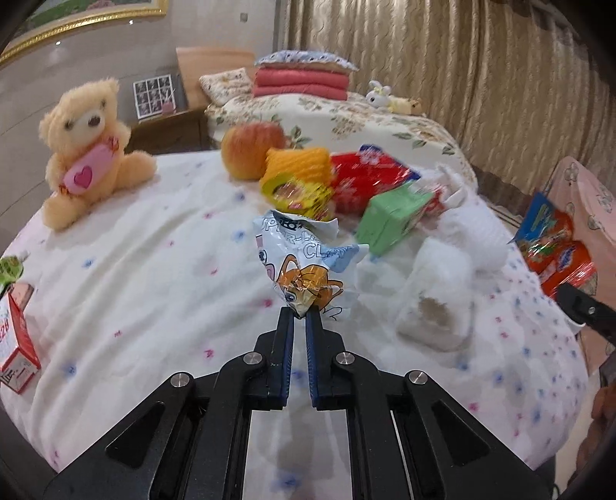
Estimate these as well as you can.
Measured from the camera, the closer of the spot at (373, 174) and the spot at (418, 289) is the spot at (418, 289).
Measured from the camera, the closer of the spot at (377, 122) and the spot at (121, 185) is the spot at (121, 185).
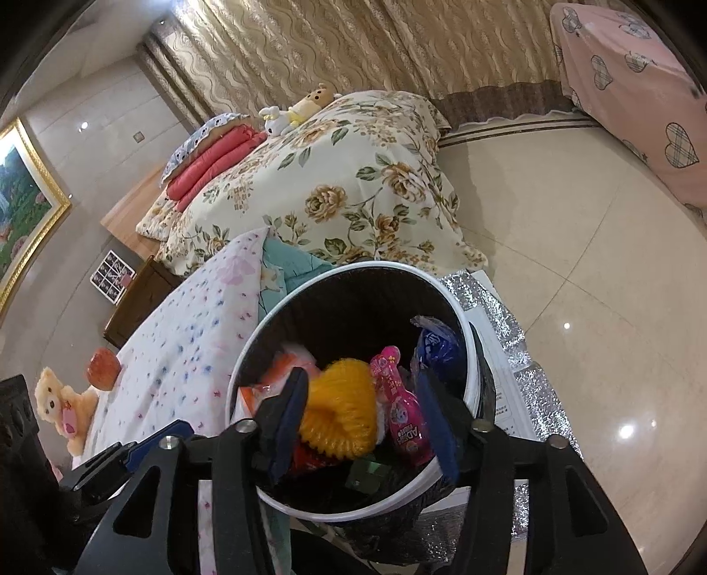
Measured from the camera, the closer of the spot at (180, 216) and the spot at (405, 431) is the spot at (405, 431).
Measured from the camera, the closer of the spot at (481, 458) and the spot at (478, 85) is the spot at (481, 458).
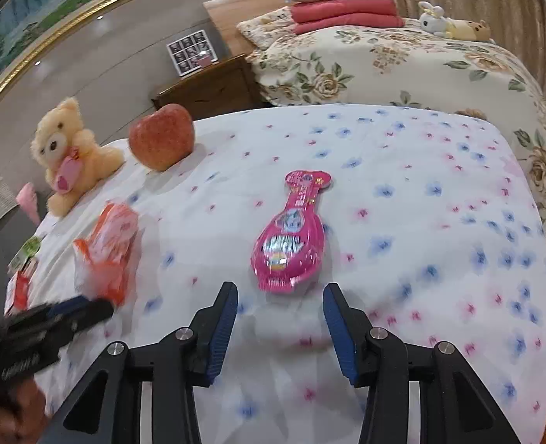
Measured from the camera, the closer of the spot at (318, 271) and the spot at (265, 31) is the spot at (318, 271).
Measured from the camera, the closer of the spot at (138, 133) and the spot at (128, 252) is the spot at (128, 252).
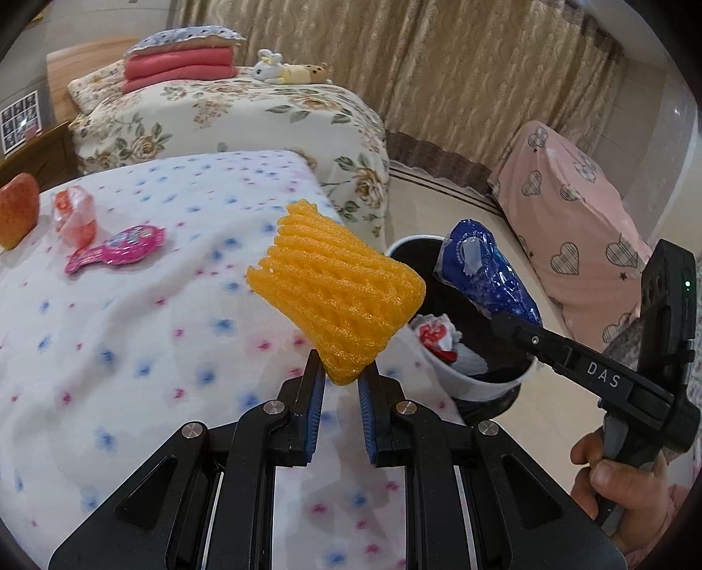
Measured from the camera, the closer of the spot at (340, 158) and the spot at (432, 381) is the spot at (432, 381).
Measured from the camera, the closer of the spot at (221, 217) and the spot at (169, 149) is the spot at (221, 217).
